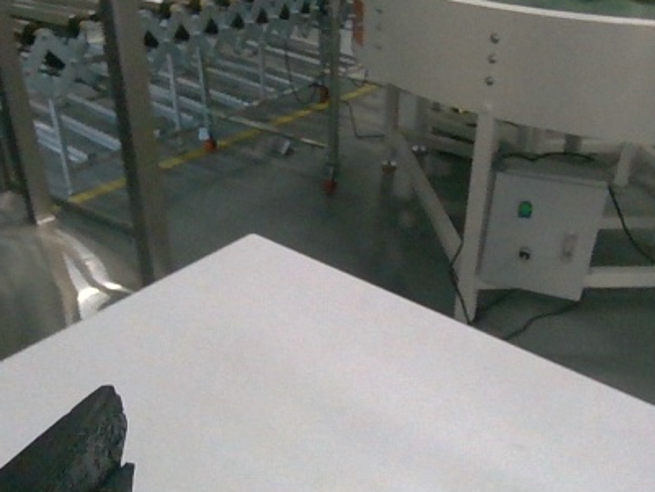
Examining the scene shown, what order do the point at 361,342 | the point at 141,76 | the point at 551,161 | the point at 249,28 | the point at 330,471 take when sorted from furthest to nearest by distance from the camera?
the point at 249,28 > the point at 551,161 > the point at 141,76 > the point at 361,342 > the point at 330,471

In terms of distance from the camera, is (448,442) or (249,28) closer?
(448,442)

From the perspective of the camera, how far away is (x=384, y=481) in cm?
42.0

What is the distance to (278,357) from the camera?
0.53m

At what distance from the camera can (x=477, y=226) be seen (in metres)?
1.66

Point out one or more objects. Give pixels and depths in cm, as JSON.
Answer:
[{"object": "white tabletop", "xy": [347, 445], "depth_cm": 44.8}]

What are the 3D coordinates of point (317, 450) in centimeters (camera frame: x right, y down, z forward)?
(-0.6, 13.9, 44.5)

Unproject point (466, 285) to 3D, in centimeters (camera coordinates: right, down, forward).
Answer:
(37.3, 10.6, 176.4)

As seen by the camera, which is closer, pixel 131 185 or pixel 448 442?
pixel 448 442

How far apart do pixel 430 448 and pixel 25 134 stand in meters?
1.07

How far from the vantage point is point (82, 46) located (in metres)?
1.57

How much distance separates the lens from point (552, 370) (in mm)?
502

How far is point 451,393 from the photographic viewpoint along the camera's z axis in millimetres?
487

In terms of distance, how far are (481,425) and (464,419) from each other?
12 millimetres

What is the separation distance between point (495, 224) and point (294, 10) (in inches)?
41.60

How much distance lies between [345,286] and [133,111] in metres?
0.50

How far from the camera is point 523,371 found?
1.647 feet

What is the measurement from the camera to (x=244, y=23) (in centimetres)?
202.6
